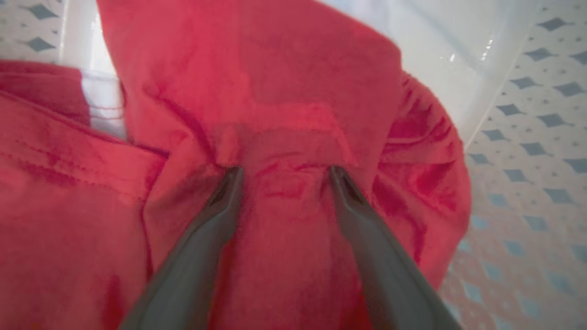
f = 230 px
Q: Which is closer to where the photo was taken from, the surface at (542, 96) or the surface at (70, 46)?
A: The surface at (70, 46).
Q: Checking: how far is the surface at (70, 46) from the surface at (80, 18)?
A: 1.4 cm.
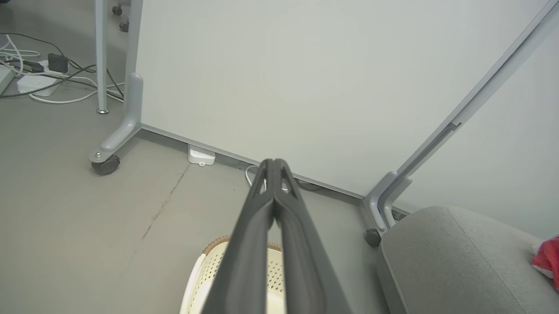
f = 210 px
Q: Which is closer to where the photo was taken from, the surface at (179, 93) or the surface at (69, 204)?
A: The surface at (69, 204).
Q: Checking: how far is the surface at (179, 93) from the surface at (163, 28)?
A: 18.3 cm.
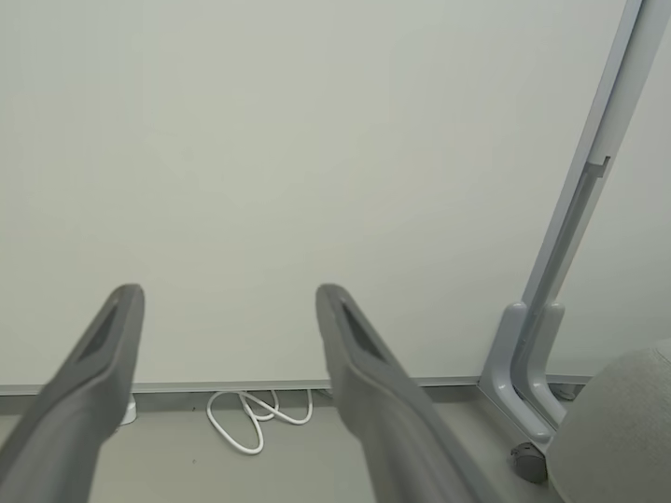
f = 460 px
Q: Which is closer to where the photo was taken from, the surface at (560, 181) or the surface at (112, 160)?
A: The surface at (112, 160).
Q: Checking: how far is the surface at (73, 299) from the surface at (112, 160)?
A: 22.5 cm.
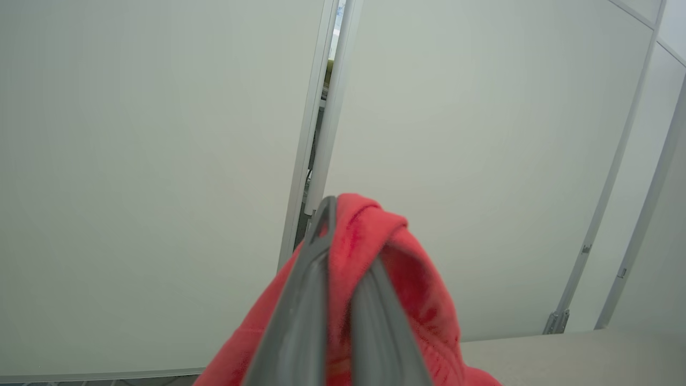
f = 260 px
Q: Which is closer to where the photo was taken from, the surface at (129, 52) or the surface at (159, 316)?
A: The surface at (129, 52).
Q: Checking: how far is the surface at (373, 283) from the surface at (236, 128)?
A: 53.0 cm.
